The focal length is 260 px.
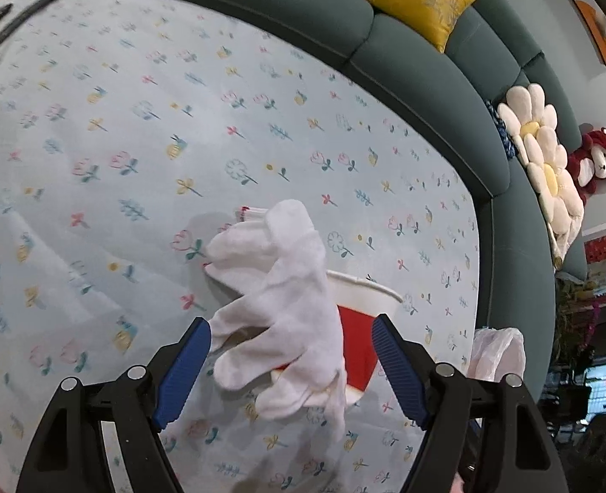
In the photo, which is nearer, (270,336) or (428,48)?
(270,336)

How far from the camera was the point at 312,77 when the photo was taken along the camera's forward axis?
265mm

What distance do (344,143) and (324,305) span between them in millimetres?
184

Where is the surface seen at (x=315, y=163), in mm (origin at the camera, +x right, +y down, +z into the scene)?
(12, -76, 232)

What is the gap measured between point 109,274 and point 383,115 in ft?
1.15

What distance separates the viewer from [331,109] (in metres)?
0.26

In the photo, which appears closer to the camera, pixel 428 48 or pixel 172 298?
pixel 172 298

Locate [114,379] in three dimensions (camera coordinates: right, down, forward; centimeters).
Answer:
(-12.1, 8.7, 12.1)

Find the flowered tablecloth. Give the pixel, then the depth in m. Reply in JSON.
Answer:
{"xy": [140, 150], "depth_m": 0.162}

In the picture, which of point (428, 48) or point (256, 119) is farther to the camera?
point (428, 48)

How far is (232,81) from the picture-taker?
21.4 cm

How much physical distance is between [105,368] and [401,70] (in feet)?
2.62

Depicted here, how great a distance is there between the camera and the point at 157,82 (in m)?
0.18

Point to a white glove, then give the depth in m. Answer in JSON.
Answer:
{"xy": [284, 294], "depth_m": 0.140}

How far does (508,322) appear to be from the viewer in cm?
54.3

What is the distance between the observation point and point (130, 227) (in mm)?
150

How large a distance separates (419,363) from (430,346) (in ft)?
0.69

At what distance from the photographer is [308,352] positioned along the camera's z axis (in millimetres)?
137

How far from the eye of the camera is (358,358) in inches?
6.05
